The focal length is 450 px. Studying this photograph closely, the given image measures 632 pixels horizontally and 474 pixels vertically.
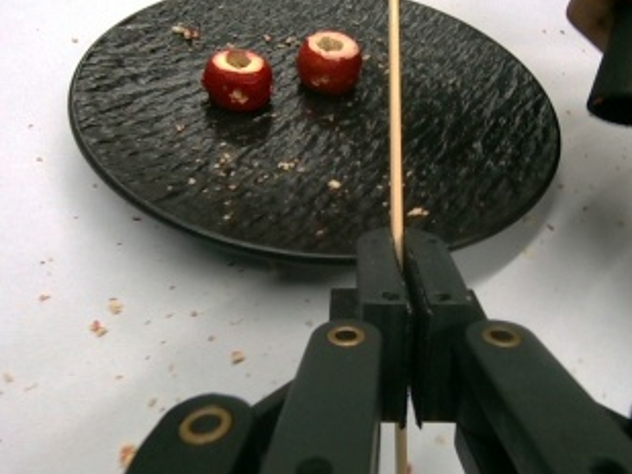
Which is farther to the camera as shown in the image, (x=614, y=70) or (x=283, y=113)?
(x=283, y=113)

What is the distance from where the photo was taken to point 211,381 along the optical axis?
0.131 metres

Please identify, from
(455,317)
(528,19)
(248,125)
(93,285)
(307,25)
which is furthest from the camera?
(528,19)

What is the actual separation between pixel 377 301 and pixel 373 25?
0.735 ft

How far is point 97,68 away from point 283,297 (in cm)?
12.9

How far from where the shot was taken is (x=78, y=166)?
186 millimetres

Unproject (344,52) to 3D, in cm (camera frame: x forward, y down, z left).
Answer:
(20.7, -8.6, -1.4)

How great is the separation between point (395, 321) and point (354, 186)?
0.102 metres

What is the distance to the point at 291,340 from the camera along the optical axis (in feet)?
0.462

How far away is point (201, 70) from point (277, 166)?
7.4 centimetres

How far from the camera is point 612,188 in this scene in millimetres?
199

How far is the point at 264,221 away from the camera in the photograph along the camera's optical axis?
5.84 inches

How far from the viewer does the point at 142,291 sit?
0.150 m

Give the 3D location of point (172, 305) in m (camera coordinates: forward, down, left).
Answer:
(0.147, 0.022, 0.046)

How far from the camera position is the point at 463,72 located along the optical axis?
22.8cm

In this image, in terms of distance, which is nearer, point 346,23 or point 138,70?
point 138,70

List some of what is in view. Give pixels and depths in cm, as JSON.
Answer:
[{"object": "black plate", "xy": [170, 191], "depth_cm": 15.2}]

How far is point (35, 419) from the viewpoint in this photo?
0.403 feet
